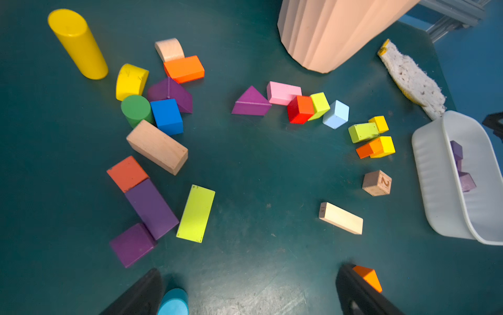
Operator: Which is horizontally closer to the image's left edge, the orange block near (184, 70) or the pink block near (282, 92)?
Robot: The orange block.
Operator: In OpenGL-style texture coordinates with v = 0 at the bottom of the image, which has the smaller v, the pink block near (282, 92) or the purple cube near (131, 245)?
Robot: The purple cube.
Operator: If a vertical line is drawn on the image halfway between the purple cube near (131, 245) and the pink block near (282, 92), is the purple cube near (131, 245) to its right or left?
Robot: Left.
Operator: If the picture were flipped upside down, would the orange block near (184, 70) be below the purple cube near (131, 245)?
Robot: Yes.
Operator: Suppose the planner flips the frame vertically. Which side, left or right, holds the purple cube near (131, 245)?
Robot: Left.
